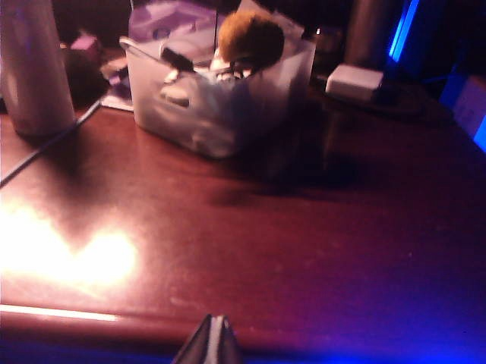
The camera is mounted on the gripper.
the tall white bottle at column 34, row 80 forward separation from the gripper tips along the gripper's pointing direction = 29.2 cm
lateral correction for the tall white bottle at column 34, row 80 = 21.2 cm left
